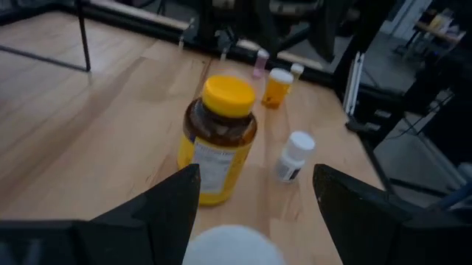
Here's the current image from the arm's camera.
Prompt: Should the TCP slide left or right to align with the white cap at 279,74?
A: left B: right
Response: B

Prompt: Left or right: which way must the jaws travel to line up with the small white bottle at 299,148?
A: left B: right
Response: B

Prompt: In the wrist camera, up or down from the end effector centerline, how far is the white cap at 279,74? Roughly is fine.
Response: 8 millimeters up

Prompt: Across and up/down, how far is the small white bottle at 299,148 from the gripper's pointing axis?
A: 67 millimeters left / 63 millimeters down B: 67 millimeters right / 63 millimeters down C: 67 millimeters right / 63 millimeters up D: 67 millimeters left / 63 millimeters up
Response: B

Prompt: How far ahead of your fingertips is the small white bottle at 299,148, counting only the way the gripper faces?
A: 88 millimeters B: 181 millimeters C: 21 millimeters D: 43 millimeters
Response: B

